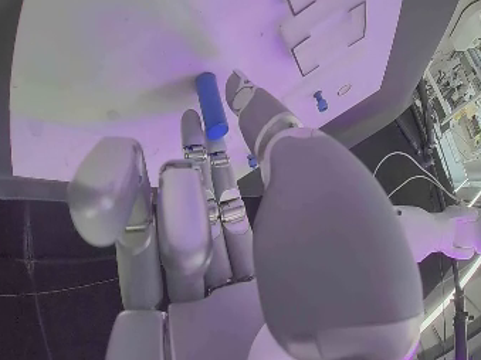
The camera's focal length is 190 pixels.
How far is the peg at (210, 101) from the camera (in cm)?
12.8
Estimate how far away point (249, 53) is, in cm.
14.7
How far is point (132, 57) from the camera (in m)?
0.101
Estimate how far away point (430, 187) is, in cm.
60.6
